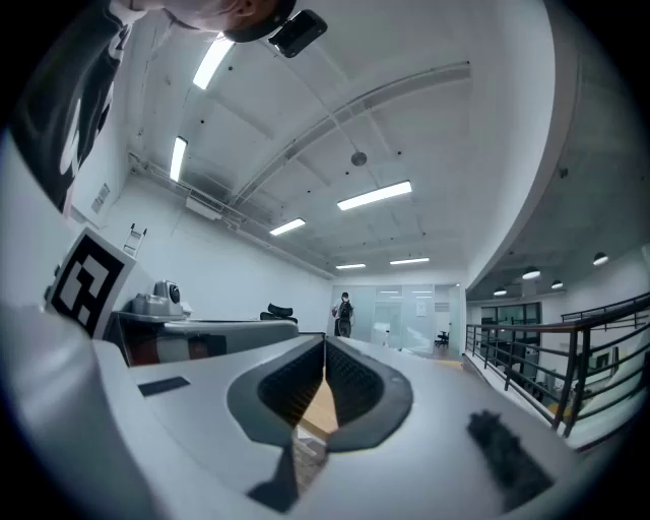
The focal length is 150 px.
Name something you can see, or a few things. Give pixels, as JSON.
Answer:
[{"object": "point", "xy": [325, 341]}]

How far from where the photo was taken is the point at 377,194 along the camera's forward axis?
2132 mm

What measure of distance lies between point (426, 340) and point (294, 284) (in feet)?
16.922

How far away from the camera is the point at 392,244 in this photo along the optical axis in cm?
503.3

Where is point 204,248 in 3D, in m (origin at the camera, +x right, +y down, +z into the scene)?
(-3.262, -0.278, 3.376)

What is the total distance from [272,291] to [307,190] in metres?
3.338

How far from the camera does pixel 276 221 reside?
4.716m

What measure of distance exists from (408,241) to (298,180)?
12.836 ft

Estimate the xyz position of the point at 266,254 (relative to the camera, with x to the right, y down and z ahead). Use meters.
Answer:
(-2.010, -0.144, 4.760)

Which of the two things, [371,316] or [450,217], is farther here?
[371,316]

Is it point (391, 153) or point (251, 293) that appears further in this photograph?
point (251, 293)

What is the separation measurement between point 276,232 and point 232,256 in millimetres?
1572

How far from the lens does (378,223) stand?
4267 millimetres

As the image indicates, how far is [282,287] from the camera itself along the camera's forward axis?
5111 millimetres

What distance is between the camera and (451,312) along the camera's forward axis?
443.0 centimetres

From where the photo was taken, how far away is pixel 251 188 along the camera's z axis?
323.8 cm

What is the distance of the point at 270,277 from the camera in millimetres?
4803

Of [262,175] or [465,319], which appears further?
[465,319]
